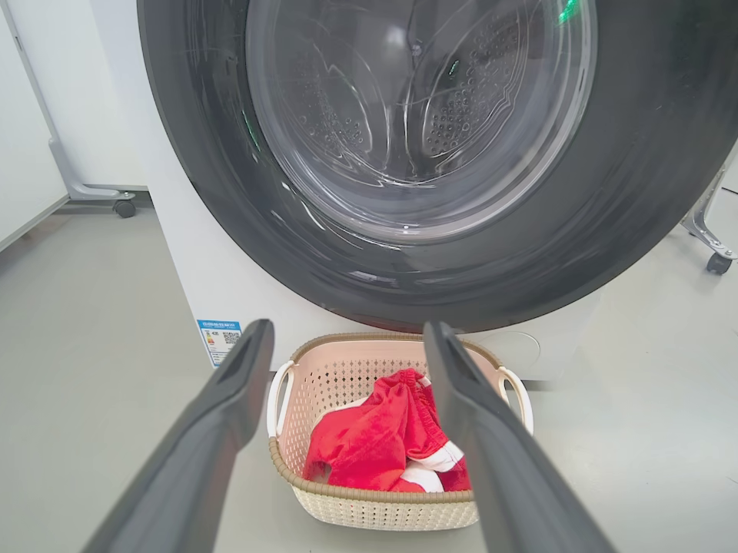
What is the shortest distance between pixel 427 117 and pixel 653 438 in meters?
0.558

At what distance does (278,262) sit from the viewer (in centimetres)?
44.6

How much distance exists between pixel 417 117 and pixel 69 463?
0.644 metres

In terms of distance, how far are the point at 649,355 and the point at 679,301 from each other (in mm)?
235

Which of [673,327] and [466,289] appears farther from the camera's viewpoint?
[673,327]

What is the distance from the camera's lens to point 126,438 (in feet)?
1.769

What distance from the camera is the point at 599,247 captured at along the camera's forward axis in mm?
312

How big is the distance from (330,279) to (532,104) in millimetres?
275

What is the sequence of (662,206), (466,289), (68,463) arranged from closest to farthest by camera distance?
(662,206)
(466,289)
(68,463)

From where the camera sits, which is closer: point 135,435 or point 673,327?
point 135,435

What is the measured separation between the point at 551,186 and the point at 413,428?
0.949 ft

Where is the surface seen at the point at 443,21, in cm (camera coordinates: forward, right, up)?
(35.0, 7.0, 23.7)

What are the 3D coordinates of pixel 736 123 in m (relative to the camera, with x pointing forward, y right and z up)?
(0.235, 0.231, 0.097)

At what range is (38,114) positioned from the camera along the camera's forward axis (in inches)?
35.62

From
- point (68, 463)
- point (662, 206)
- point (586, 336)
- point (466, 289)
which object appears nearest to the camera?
point (662, 206)

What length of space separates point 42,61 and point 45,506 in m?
0.970

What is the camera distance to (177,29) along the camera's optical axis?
327 millimetres

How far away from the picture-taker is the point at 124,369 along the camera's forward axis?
0.644 m

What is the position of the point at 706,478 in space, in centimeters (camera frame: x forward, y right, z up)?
(51.0, 45.3, -27.2)

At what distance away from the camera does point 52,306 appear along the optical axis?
0.777 m

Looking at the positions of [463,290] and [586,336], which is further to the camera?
[586,336]

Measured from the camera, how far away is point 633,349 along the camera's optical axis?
71.5 centimetres

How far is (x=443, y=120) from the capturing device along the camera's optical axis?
407 millimetres
